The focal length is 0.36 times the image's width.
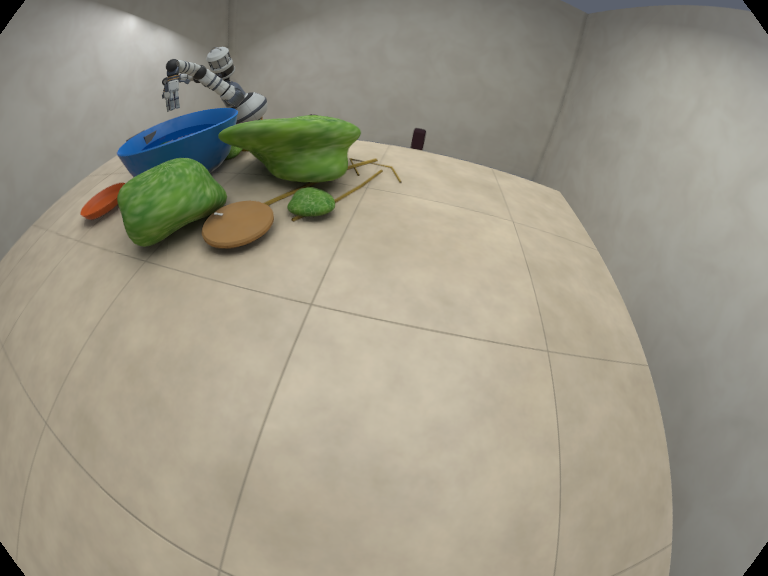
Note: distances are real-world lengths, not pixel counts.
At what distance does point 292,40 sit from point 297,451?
4.132 m

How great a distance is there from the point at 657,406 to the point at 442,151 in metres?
3.629

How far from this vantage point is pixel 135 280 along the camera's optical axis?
1.624 ft

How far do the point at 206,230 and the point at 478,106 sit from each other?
345.6cm

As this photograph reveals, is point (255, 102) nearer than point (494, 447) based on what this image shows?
No

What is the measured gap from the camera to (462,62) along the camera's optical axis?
2.423 m

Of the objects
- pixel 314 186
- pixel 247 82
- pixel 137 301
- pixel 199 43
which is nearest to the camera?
pixel 137 301

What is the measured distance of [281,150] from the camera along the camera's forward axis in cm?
72.9

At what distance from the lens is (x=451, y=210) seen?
0.829 m

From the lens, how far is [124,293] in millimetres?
464

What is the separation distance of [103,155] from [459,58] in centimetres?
397.5

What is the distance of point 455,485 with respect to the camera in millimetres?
328

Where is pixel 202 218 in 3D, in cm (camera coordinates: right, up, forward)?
(-53.3, 20.4, 67.7)

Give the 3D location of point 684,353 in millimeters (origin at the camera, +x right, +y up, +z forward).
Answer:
(1641, -358, 835)

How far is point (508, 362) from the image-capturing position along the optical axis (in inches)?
19.05

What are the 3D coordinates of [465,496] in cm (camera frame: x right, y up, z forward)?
(12.0, -30.8, 31.6)

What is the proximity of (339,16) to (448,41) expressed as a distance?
1349 millimetres

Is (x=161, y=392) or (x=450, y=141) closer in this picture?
(x=161, y=392)

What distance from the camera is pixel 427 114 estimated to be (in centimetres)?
301.3

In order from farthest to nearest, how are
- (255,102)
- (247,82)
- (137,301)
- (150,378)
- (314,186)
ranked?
(247,82), (255,102), (314,186), (137,301), (150,378)

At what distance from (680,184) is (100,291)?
8.911 ft

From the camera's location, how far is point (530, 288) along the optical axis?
63.3cm

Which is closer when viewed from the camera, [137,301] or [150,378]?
[150,378]
